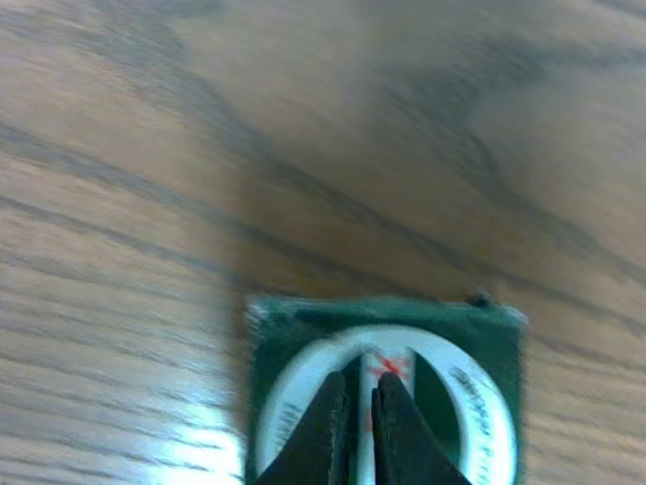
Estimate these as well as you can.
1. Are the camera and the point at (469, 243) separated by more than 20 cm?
No.
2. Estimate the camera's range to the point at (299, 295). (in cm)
I'd estimate 12.1 cm.
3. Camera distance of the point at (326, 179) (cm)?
The point at (326, 179) sits about 12.1 cm away.
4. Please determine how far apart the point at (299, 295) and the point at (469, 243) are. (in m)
Approximately 0.050 m.
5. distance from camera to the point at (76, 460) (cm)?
About 12.1 cm from the camera.
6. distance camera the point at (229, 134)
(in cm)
The depth is 12.2 cm.
